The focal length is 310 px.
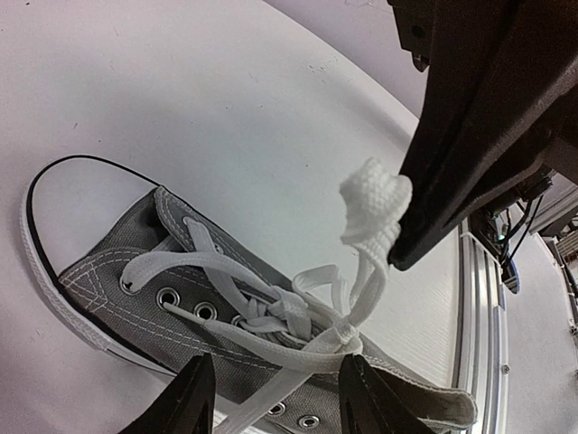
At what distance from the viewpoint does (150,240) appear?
127 mm

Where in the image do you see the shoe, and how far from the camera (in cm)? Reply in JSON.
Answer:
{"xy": [118, 272], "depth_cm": 10.9}

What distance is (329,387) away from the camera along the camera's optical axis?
11.6 centimetres

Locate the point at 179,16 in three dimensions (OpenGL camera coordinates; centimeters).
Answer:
(-13.1, 25.0, -32.7)

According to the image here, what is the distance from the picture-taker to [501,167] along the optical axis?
0.273ft

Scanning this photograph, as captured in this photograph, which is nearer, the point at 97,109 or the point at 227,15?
the point at 97,109

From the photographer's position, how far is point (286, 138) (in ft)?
0.935

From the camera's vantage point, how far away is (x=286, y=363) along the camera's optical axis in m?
0.101

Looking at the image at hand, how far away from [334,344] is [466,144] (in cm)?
7.4

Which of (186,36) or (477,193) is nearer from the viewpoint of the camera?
(477,193)

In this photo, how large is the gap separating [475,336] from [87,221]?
1.133 ft

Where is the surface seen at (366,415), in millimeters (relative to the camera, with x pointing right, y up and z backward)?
(22, -52, -65)

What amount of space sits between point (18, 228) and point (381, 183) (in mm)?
180

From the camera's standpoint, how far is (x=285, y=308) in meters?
0.114

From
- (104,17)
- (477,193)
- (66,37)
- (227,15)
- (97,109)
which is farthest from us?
(227,15)

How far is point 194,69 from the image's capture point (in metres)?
0.278

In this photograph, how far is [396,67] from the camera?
1.714ft

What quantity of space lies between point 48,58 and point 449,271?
459mm
